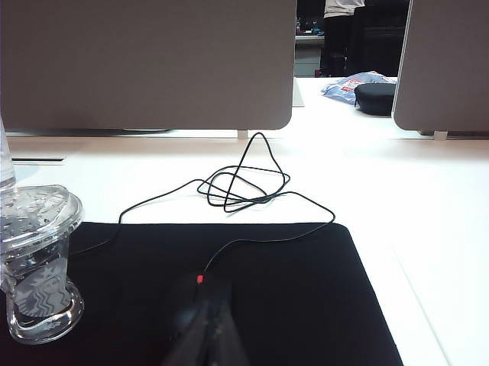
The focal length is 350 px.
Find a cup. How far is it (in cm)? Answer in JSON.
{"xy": [34, 262], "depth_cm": 23.8}
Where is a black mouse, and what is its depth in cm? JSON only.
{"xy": [191, 300], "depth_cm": 28.1}
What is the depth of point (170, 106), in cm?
70.3
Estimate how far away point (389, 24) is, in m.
2.482
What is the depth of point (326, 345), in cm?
27.3
